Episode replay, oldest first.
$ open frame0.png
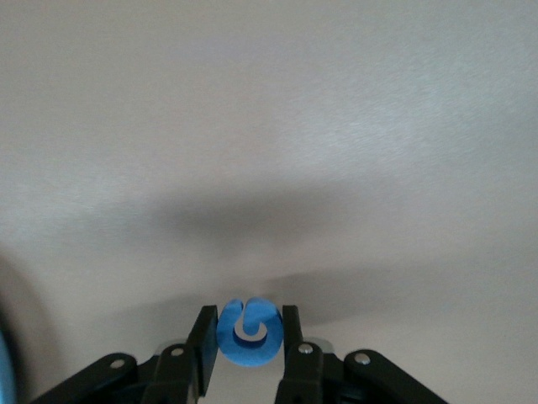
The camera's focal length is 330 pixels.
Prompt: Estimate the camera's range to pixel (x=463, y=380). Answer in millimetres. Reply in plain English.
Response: Roughly 180 millimetres.

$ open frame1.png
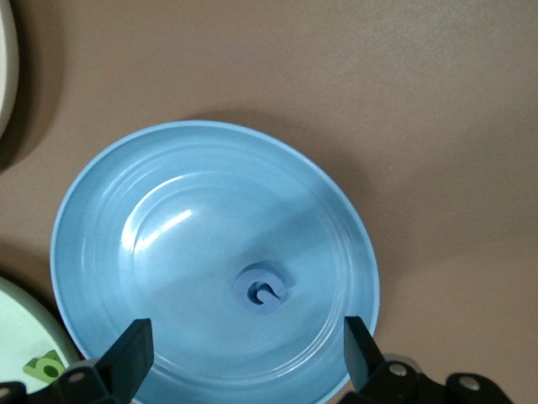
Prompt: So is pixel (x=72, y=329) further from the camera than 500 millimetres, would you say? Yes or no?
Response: no

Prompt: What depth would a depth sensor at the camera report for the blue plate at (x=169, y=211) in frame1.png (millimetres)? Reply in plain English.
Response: 203 millimetres.

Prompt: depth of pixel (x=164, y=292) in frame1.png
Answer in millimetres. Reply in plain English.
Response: I'd say 217 millimetres.

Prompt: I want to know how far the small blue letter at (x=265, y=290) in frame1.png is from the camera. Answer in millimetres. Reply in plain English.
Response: 199 millimetres from the camera.

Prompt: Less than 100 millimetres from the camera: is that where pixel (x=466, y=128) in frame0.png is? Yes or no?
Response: no

